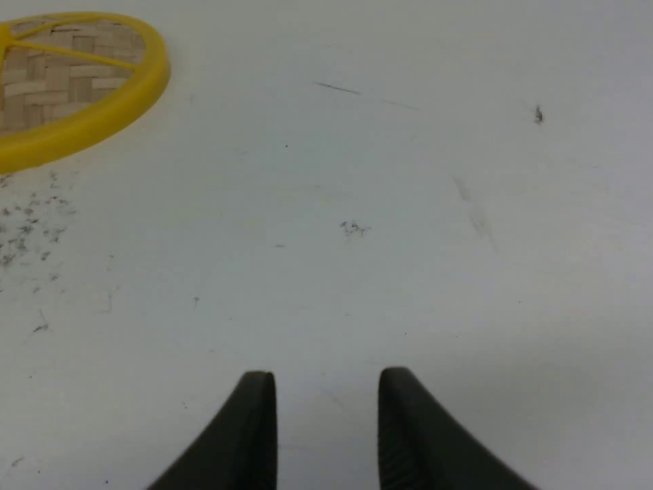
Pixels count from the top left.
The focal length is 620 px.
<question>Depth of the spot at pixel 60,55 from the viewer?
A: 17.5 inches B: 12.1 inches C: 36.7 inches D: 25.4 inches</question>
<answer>A</answer>
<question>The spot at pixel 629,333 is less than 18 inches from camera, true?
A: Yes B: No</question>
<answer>A</answer>
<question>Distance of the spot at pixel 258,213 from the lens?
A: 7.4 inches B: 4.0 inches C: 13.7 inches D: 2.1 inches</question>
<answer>C</answer>
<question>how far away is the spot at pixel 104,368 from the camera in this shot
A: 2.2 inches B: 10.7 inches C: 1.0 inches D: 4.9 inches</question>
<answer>B</answer>
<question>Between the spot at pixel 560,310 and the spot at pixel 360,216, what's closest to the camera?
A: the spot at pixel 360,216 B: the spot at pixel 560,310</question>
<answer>B</answer>
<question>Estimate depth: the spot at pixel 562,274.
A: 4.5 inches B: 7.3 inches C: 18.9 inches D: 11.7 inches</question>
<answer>D</answer>
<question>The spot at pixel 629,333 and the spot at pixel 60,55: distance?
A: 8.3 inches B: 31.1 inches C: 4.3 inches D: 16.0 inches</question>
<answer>D</answer>
